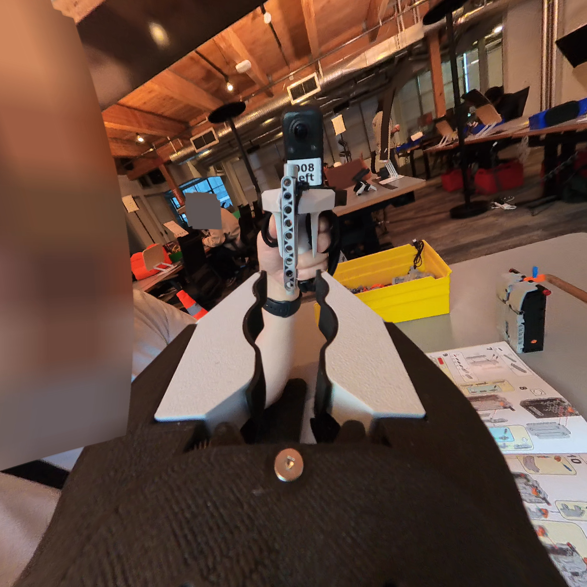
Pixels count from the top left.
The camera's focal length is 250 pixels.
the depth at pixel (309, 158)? Roughly 282 millimetres.
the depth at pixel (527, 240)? Roughly 1965 millimetres.
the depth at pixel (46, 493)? Roughly 246 millimetres.
